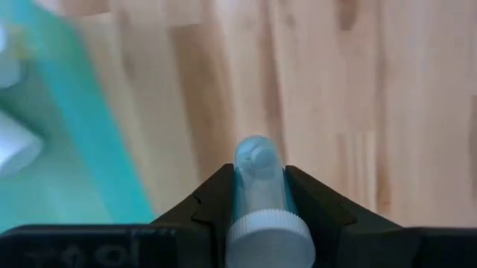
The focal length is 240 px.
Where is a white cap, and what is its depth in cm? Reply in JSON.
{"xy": [269, 237], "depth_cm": 6.6}
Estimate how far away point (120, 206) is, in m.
0.24
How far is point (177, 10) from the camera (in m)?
0.20
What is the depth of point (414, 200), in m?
0.26
